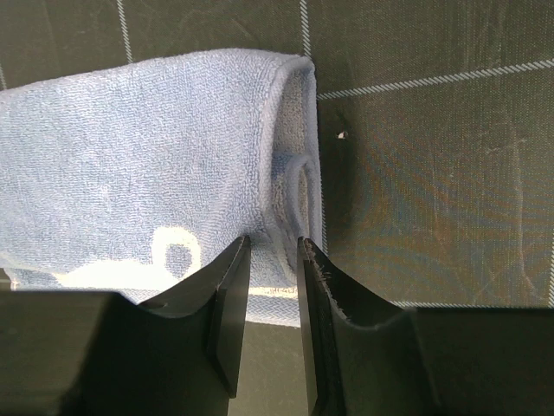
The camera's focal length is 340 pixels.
- Project the fingertip-to-towel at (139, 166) vector onto the approach axis: how long is it? A rough figure will do. Tell me briefly.
- Estimated 48 mm.
- What is the lateral distance, with direction, from the gripper tips to the towel? A rough figure will do. Tell me briefly.
- Estimate: 70 mm left.
